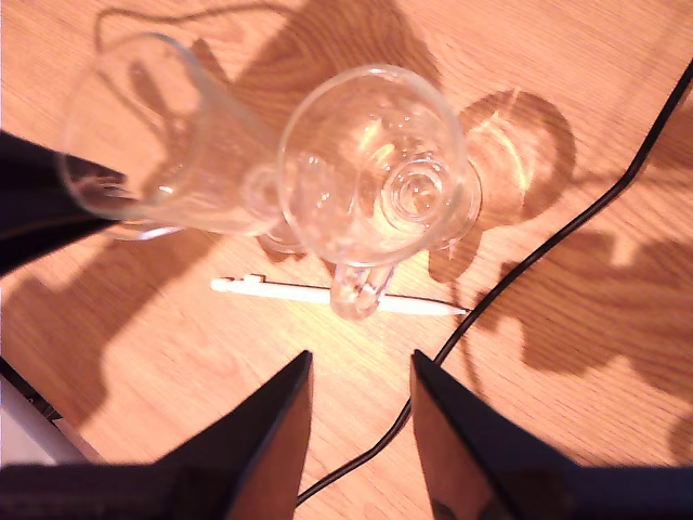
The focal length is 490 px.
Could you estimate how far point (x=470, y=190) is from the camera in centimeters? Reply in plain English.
As far as I can tell, point (x=470, y=190) is 25.4 cm from the camera.

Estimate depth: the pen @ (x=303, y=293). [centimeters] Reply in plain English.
The estimated depth of the pen @ (x=303, y=293) from the camera is 28.0 cm.

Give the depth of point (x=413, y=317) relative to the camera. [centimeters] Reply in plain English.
Looking through the camera, point (x=413, y=317) is about 26.5 cm away.

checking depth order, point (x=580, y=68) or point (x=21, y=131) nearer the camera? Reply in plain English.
Of point (x=580, y=68) and point (x=21, y=131), nearest the camera position is point (x=580, y=68).

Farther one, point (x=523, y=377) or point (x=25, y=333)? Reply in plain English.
Of point (x=523, y=377) and point (x=25, y=333), the one with the larger depth is point (x=25, y=333).

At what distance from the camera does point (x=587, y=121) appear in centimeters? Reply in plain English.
The depth of point (x=587, y=121) is 23.6 cm.

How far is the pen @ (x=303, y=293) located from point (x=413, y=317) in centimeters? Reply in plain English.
The actual distance between the pen @ (x=303, y=293) and point (x=413, y=317) is close to 6.4 cm.

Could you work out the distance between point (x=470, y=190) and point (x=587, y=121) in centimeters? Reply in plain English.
A straight line from point (x=470, y=190) to point (x=587, y=121) would be 6.2 cm long.

